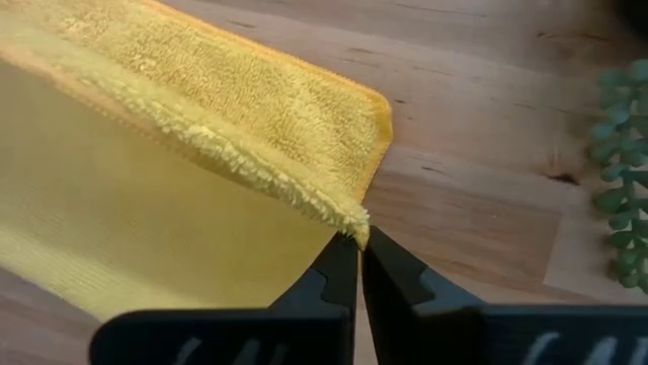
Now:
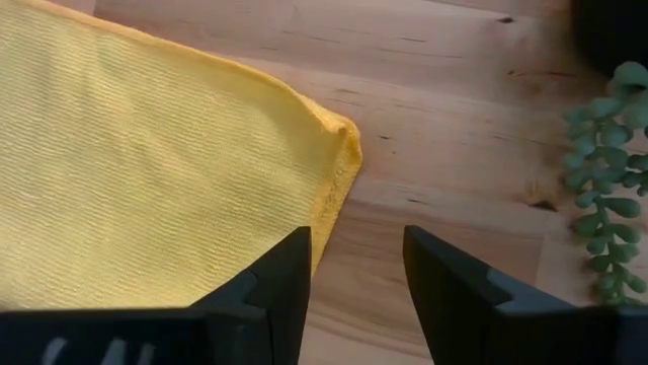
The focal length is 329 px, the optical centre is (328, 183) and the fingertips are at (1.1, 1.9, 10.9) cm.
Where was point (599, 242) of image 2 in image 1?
[623, 218]
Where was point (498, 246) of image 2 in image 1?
[514, 219]
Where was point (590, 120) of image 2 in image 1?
[626, 86]
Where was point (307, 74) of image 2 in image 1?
[318, 31]
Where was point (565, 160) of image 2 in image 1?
[593, 131]
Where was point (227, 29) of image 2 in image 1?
out of view
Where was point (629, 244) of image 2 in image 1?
out of view
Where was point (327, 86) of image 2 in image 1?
[340, 45]
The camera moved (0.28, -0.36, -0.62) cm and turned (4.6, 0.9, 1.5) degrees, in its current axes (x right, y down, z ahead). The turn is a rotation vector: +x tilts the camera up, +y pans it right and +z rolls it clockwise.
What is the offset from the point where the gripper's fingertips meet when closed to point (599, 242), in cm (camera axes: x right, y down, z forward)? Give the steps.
In image 1: (623, 218)
Lens distortion: small
With the camera's turn undone = (623, 218) rotated by (-4.6, -0.9, -1.5) degrees = (618, 237)
Shift in x = 618 - 599 = 19 px
Pixels from centre = 618 - 328 = 290 px
Depth = (focal length * move right - pixels from centre * move ahead) / shift = (329 * 0.28 - 290 * (-0.62)) / 19 = (92.12 - (-179.8)) / 19 = 271.92 / 19 = 14.3 cm
Right of the camera = (x - centre x) * depth / focal length = (599 - 328) * 14.3 / 329 = 11.8 cm
Down from the camera = (y - centre y) * depth / focal length = (242 - 183) * 14.3 / 329 = 2.6 cm
From the fingertips = (right, down, depth) - fingertips = (11.8, 2.6, 14.3) - (1.1, 1.9, 10.9) = (10.7, 0.7, 3.4) cm
Between the fingers? no
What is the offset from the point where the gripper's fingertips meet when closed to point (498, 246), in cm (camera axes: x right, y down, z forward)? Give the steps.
In image 1: (514, 219)
Lens distortion: small
With the camera's turn undone = (514, 219) rotated by (-4.6, -0.9, -1.5) degrees = (511, 241)
Shift in x = 511 - 498 = 13 px
Pixels from centre = 511 - 328 = 183 px
Depth = (focal length * move right - pixels from centre * move ahead) / shift = (329 * 0.28 - 183 * (-0.62)) / 13 = (92.12 - (-113.46)) / 13 = 205.58 / 13 = 15.8 cm
Right of the camera = (x - centre x) * depth / focal length = (498 - 328) * 15.8 / 329 = 8.2 cm
Down from the camera = (y - centre y) * depth / focal length = (246 - 183) * 15.8 / 329 = 3.0 cm
From the fingertips = (right, down, depth) - fingertips = (8.2, 3.0, 15.8) - (1.1, 1.9, 10.9) = (7.1, 1.1, 4.9) cm
Between the fingers? no
